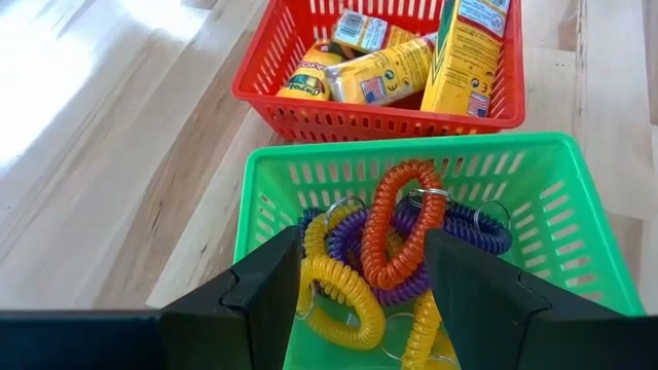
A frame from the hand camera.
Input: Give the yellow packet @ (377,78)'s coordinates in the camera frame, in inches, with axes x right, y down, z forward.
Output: (1.0, -2.4, 7.4)
